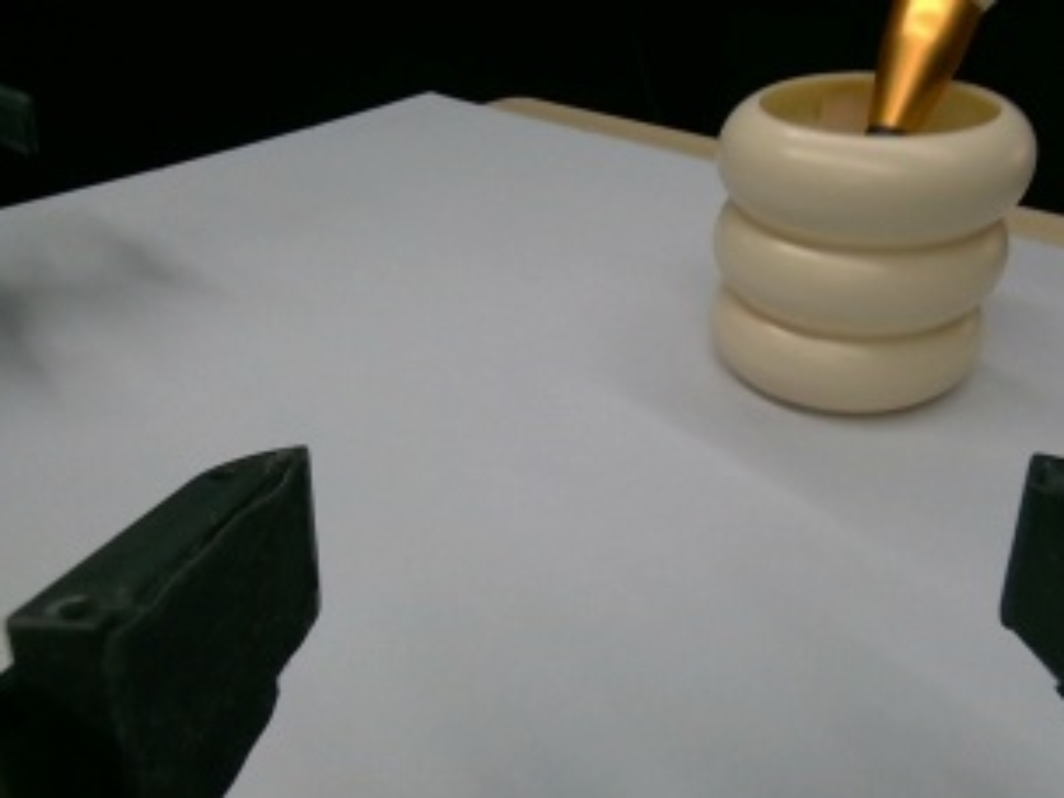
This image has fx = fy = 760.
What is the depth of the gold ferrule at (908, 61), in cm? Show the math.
True size ≈ 2.6 cm
Endpoints: (881, 52), (954, 76)
Apparent size = √((954 − 881)² + (76 − 52)²) = 77 px
Distance = focal length × true size ÷ apparent size = 760 × 2.6 ÷ 77 = 25.7 cm
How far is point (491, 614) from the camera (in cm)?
21.5
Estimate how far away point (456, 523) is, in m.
0.246
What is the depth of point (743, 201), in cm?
25.4
